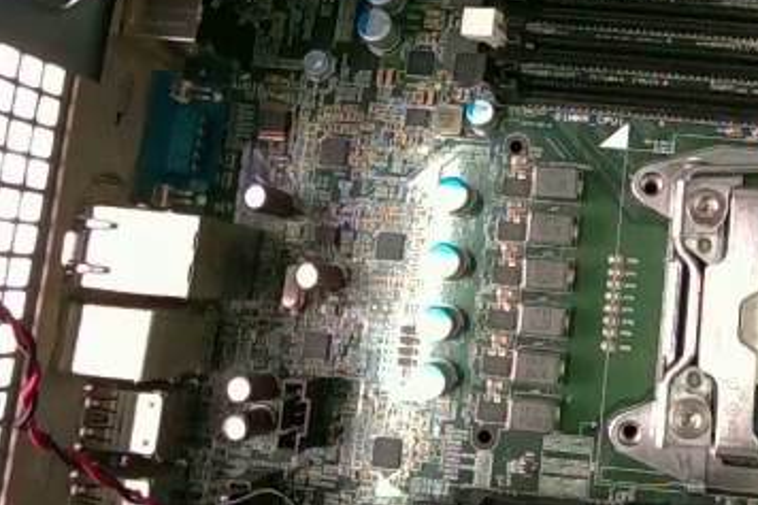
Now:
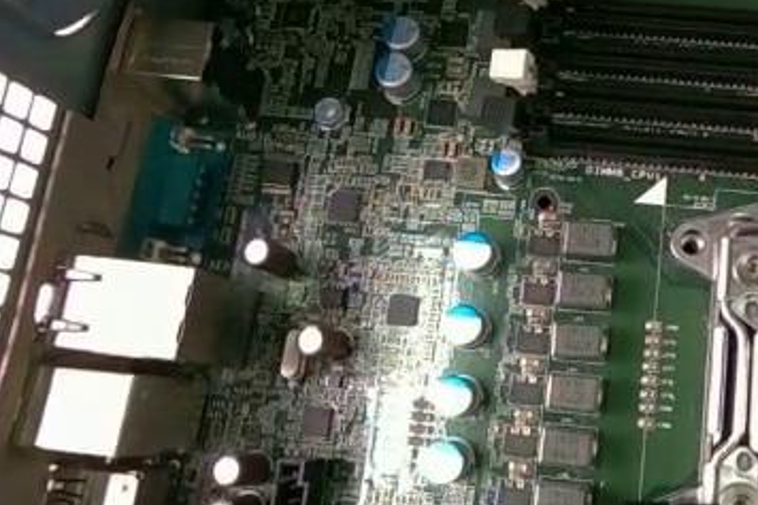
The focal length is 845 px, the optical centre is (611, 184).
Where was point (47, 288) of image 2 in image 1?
[71, 235]
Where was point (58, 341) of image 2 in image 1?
[84, 282]
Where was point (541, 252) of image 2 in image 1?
[514, 193]
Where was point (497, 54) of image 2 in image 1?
[468, 12]
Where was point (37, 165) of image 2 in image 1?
[52, 127]
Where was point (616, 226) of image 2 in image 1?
[581, 169]
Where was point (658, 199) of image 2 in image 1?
[621, 143]
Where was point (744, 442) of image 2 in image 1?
[693, 362]
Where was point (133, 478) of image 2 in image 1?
[157, 396]
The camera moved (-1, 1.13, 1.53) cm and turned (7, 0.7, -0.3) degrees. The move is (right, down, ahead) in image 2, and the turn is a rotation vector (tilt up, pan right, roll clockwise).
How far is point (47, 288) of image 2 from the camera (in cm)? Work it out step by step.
Match in image 1: (71, 235)
Lens distortion: small
With the camera's turn undone = (71, 235) rotated by (-7, -0.7, 0.3) degrees = (48, 338)
Disparity in y = 338 − 288 = 50 px
Pixels from centre = 338 − 184 = 154 px
Depth = (focal length × move down − pixels from centre × move ahead) / disparity = (845 × 1.13 − 154 × 1.53) / 50 = (954.85 − 235.62) / 50 = 719.23 / 50 = 14.4 cm
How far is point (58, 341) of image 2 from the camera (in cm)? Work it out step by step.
Match in image 1: (84, 282)
Lens distortion: small
With the camera's turn undone = (84, 282) rotated by (-7, -0.7, 0.3) degrees = (57, 387)
Disparity in y = 387 − 341 = 46 px
Pixels from centre = 387 − 184 = 203 px
Depth = (focal length × move down − pixels from centre × move ahead) / disparity = (845 × 1.13 − 203 × 1.53) / 46 = (954.85 − 310.59) / 46 = 644.26 / 46 = 14.0 cm
